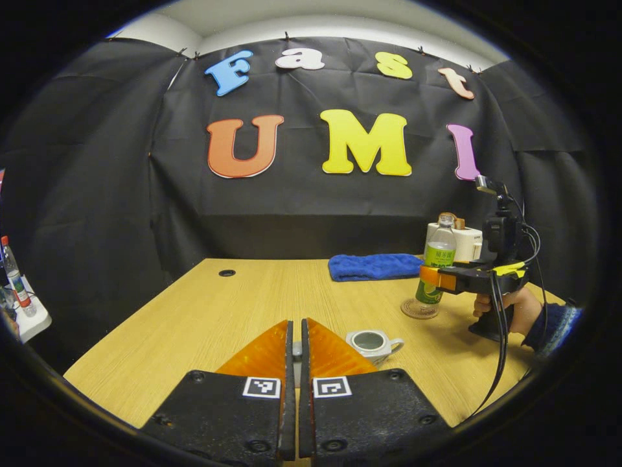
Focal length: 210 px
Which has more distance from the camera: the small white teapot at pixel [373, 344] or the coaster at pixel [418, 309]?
coaster
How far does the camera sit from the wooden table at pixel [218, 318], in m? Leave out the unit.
0.335
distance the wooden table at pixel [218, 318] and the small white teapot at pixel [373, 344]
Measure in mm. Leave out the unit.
283
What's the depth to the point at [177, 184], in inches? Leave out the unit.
25.4
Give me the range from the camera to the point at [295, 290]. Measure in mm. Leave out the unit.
482
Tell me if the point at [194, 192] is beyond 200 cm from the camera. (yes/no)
no
